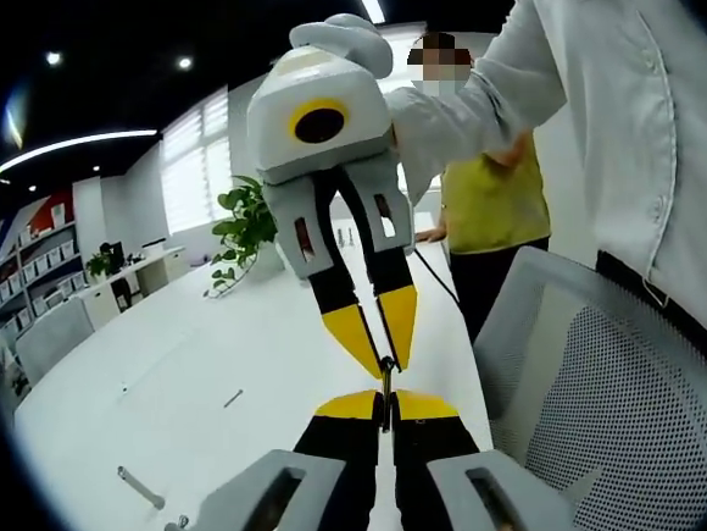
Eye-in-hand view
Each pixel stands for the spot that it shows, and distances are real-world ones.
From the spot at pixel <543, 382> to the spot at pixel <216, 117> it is 147.1 inches.
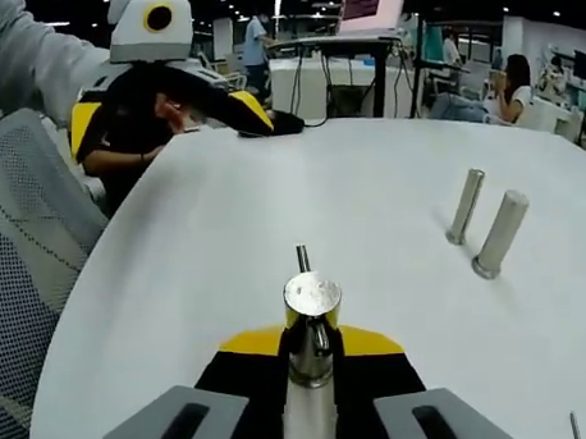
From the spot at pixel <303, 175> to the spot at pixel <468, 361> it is 9.5 inches.
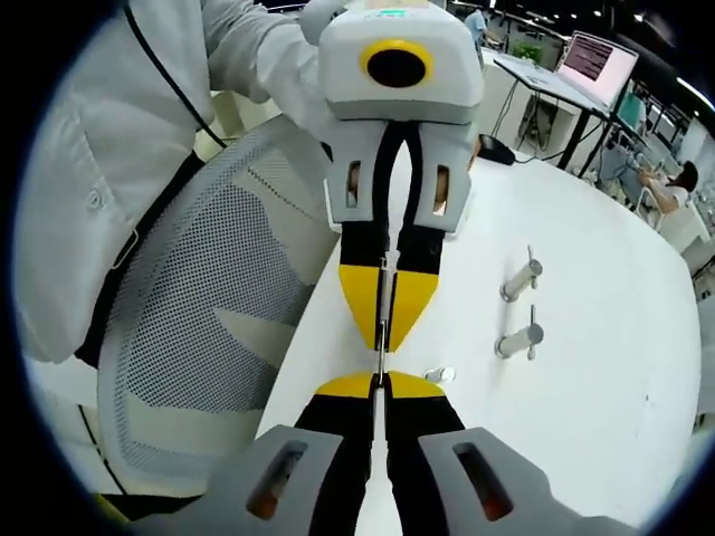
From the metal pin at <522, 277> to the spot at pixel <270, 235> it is 11.2 inches.
